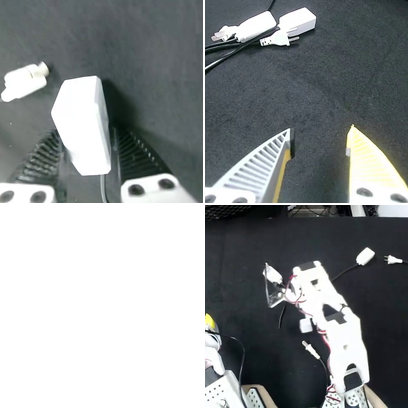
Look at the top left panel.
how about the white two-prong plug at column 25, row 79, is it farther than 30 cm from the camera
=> nope
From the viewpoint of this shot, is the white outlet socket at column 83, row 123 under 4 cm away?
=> nope
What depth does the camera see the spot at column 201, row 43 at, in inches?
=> I'd estimate 3.2 in.
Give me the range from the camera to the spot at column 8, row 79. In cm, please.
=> About 12.9 cm from the camera.
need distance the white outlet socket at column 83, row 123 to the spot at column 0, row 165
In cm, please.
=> My estimate is 22.1 cm.
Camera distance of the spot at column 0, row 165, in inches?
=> Estimated at 10.3 in.
